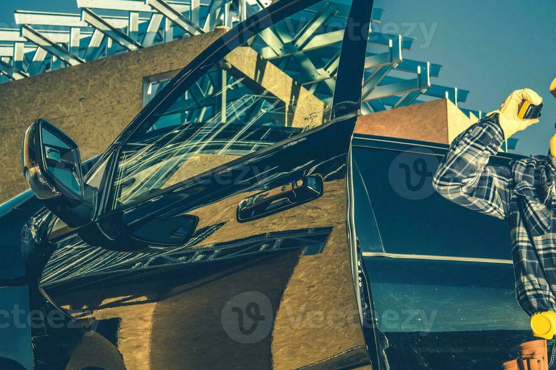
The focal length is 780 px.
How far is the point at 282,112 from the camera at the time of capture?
99.1 inches

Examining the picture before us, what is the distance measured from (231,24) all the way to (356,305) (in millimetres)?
10790

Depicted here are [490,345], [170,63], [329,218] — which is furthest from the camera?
[170,63]

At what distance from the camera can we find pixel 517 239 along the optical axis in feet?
8.62

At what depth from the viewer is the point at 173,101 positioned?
259cm

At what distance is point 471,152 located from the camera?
2704mm

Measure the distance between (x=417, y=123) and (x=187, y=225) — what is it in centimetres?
1218

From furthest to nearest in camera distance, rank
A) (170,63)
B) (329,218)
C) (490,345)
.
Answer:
(170,63) > (490,345) > (329,218)

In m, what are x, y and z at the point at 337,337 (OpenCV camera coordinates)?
(0.17, 0.44, 2.25)

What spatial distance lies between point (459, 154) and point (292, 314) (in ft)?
2.87

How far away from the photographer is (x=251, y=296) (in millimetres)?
2311

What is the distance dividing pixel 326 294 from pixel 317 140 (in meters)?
0.46

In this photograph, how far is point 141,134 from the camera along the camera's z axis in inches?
101

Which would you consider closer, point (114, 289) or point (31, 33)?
point (114, 289)

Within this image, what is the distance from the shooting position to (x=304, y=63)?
277 centimetres

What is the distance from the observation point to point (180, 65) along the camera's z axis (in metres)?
12.9

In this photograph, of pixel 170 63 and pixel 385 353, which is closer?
pixel 385 353

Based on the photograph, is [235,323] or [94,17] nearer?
[235,323]

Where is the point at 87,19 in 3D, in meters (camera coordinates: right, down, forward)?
(-3.14, -2.74, 12.97)

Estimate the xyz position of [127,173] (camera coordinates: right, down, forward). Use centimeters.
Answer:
(-49, -4, 257)

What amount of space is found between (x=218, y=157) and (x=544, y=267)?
1131mm

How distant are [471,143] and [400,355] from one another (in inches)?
30.3

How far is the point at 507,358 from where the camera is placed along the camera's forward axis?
2762 millimetres
